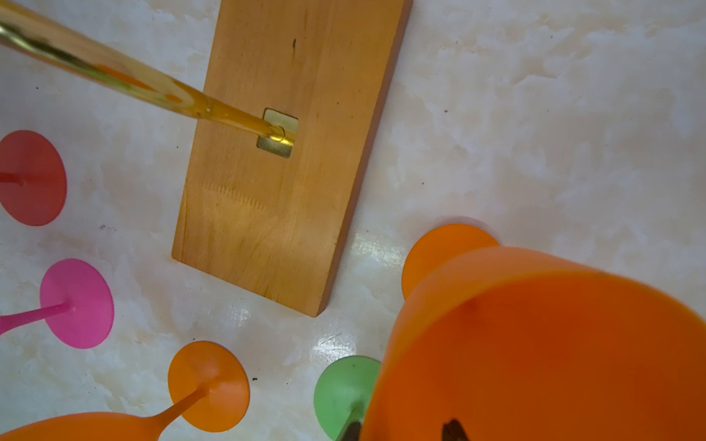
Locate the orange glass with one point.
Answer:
[573,389]

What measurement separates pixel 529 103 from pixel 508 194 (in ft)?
0.183

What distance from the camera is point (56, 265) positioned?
0.331m

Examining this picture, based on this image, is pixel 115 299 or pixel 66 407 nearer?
pixel 115 299

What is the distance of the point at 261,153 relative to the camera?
0.246 m

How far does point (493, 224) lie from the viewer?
0.220 meters

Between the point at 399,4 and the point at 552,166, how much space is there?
0.443 ft

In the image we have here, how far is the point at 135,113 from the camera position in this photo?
300 millimetres

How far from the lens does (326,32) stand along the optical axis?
0.748 ft

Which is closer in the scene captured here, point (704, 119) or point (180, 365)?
point (704, 119)

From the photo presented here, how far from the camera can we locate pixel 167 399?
0.308 metres

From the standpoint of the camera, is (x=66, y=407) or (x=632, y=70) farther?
(x=66, y=407)

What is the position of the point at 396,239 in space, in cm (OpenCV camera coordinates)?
(3.3, 1.3, 24.1)

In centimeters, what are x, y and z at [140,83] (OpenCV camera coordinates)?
(-6.1, -3.7, 11.2)

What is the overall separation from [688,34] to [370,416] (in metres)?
0.267

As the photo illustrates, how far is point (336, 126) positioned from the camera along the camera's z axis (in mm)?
229

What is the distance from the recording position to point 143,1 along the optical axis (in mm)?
292

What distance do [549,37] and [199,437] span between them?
15.51 inches
